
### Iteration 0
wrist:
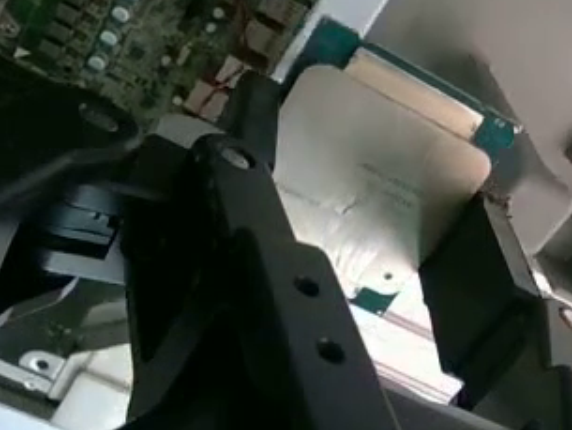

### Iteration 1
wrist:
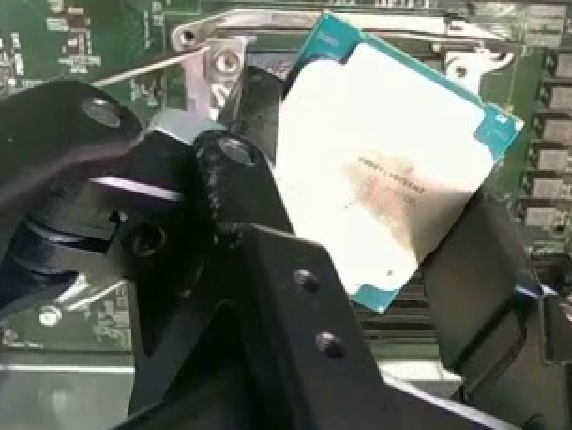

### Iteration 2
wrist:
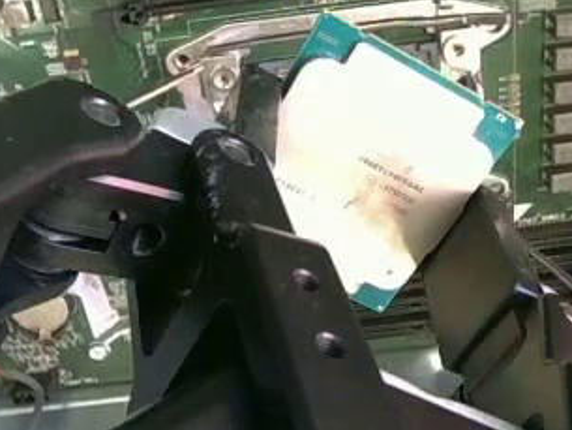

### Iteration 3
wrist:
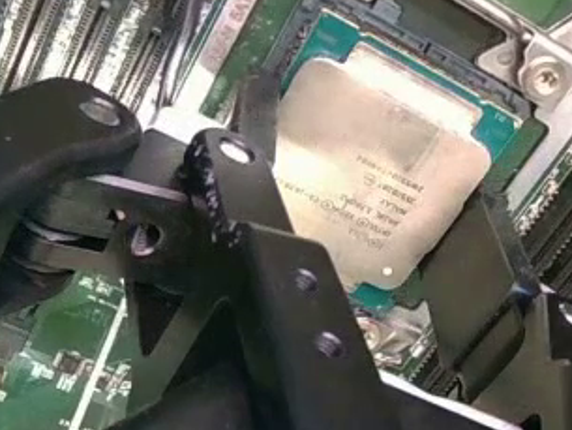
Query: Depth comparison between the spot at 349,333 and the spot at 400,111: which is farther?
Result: the spot at 400,111
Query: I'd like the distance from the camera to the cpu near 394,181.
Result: 14.3 cm
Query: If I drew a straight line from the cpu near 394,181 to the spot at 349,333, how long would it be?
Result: 6.6 cm
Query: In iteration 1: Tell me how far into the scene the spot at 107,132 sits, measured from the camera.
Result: 10.2 cm
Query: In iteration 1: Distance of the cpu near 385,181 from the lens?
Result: 14.4 cm
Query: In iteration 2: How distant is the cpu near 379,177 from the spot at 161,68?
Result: 10.8 cm
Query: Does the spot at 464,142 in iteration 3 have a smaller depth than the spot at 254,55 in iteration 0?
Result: yep
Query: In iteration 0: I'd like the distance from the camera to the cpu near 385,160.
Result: 14.1 cm
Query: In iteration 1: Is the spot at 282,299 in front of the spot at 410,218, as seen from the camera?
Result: yep
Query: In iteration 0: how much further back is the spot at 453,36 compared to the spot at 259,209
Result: 27.8 cm
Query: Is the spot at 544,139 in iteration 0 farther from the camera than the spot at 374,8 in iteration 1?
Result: yep
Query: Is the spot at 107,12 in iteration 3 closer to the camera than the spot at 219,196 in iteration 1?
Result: nope
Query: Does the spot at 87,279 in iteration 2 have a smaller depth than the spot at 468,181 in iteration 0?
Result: nope
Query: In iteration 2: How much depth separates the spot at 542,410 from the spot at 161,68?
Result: 13.0 cm
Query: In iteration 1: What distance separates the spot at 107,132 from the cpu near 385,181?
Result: 6.0 cm
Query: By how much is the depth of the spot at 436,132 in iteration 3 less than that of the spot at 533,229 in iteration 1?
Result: 11.7 cm
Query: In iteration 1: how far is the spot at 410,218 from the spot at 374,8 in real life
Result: 9.4 cm
